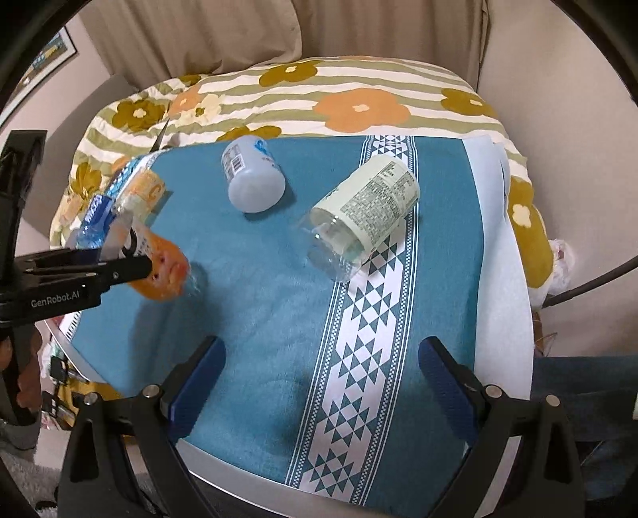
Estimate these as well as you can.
<question>When you look at this photo, can you tell me which of the two, the spot at (256,114) or the spot at (201,271), is positioned farther away from the camera that took it?
A) the spot at (201,271) B) the spot at (256,114)</question>
<answer>B)</answer>
<question>When you look at this photo, can you tell me which of the two, the spot at (459,189) or the spot at (490,118), is positioned farther away from the camera that took it?
A) the spot at (459,189) B) the spot at (490,118)</question>
<answer>B)</answer>
<question>When you look at this photo, can you tell me which of the two, the spot at (509,135) or the spot at (283,375), is positioned farther away from the camera that took it?
A) the spot at (283,375) B) the spot at (509,135)</question>
<answer>B)</answer>
<question>Report the point-to-point distance between the spot at (459,189) and the spot at (256,114).
A) 433.5 cm B) 73.8 cm C) 133.1 cm D) 240.2 cm</question>
<answer>B)</answer>
